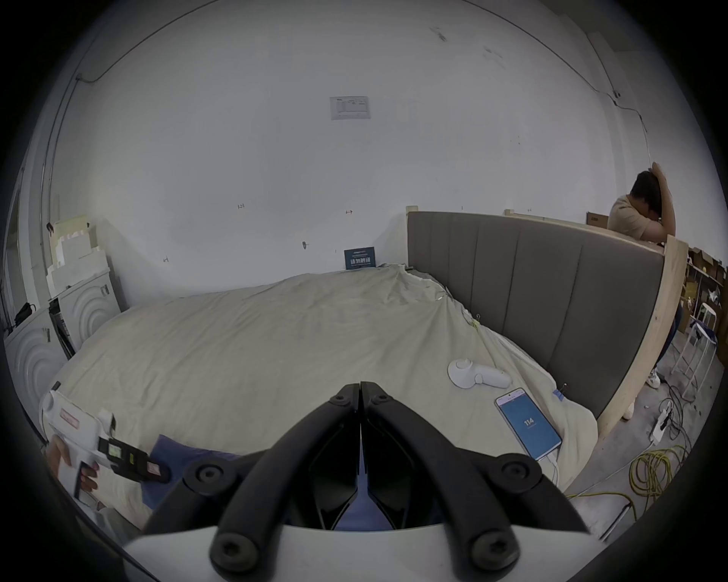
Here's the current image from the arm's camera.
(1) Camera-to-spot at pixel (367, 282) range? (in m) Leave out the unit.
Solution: 0.967
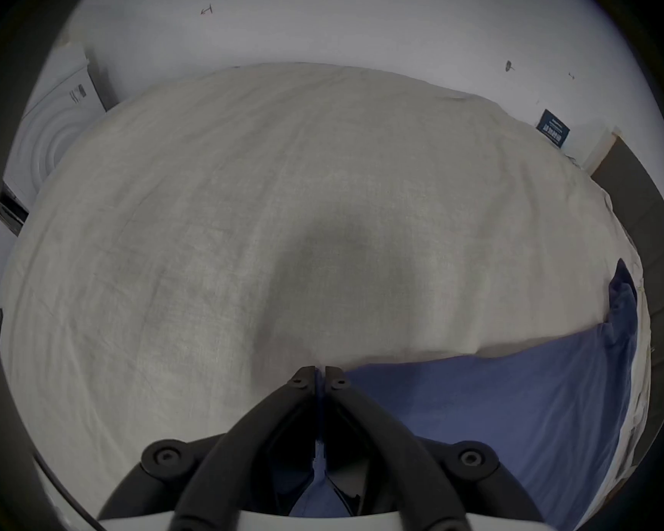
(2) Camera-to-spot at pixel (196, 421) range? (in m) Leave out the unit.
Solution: 0.087
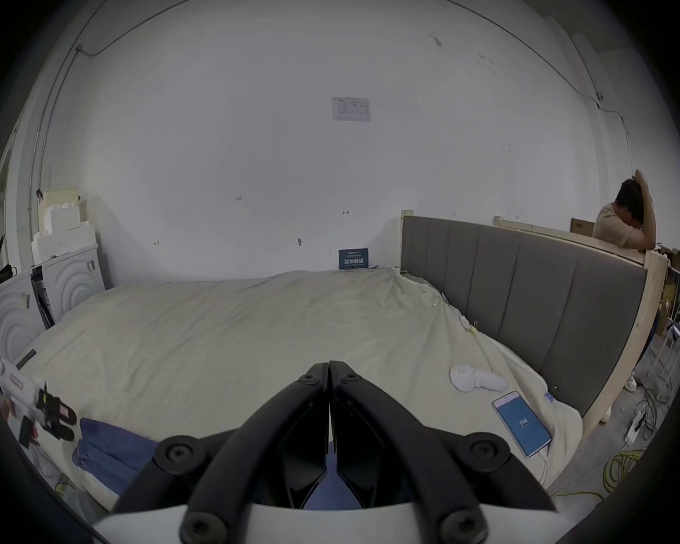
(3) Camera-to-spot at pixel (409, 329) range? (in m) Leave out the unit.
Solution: 0.582
